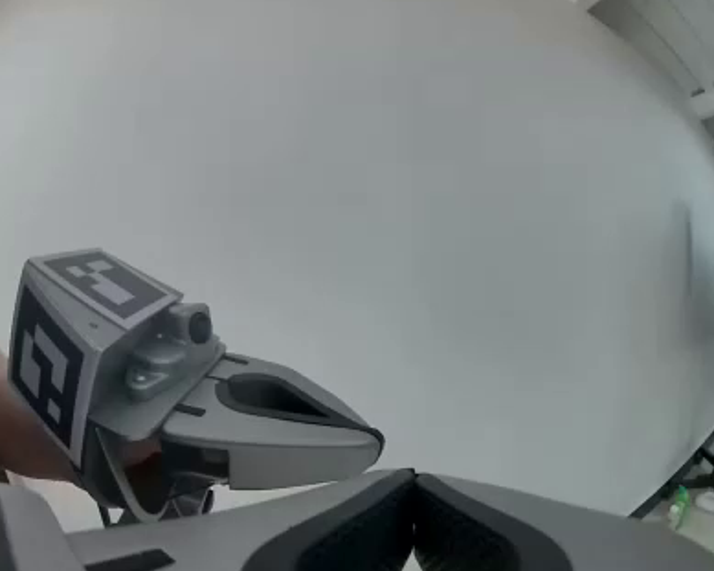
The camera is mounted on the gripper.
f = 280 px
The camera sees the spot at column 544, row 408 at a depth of 23.3 in.
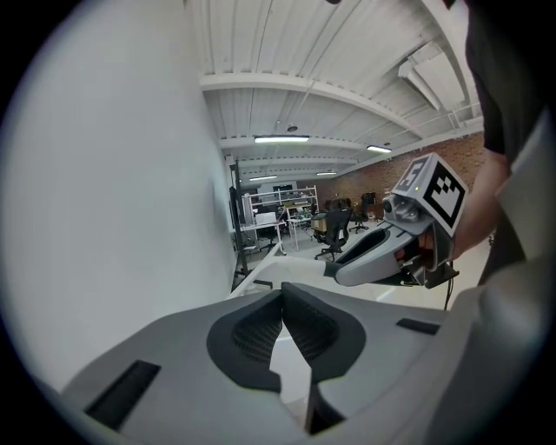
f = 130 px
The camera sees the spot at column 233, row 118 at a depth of 79.4 in.
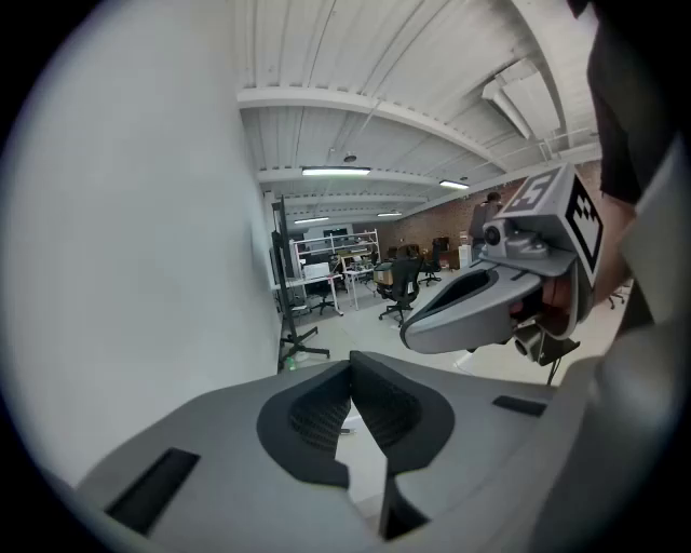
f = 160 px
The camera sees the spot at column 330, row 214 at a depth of 183.7 in.
